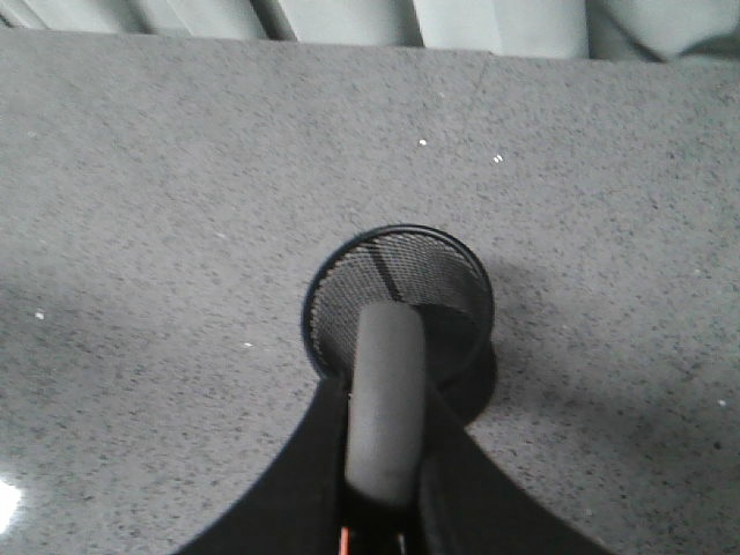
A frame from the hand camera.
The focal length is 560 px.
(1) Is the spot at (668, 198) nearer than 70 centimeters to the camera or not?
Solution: Yes.
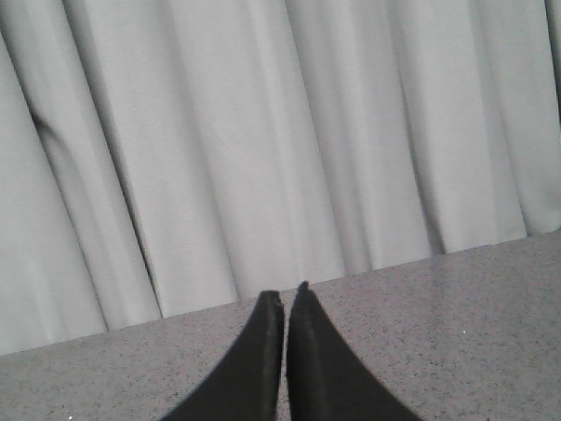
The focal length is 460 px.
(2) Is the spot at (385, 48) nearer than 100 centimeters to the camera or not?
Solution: Yes.
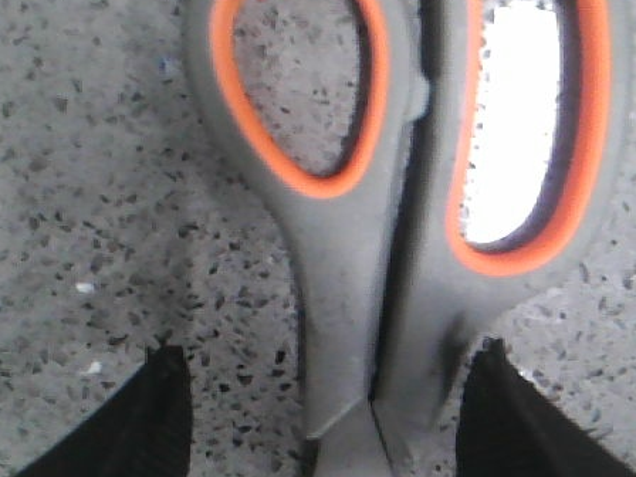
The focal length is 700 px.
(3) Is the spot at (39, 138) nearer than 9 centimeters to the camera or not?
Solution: No.
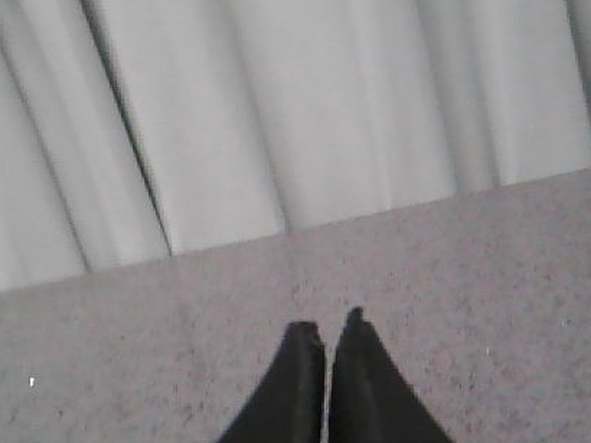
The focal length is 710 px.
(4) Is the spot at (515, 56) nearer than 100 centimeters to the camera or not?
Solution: Yes.
